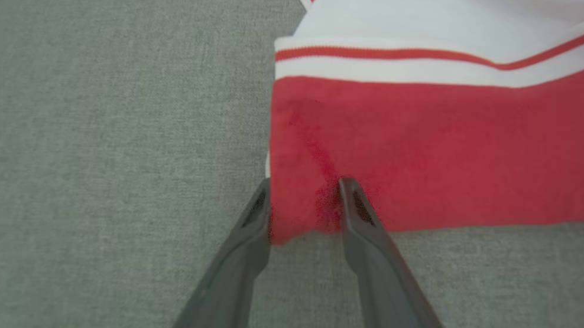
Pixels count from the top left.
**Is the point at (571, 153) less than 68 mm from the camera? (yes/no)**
No

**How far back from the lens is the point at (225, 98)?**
12.0 cm

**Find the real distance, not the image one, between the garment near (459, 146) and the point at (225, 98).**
9.4 cm

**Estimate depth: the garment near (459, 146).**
10.5 cm

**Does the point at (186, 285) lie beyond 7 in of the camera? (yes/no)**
No

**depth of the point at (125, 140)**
11.9 cm

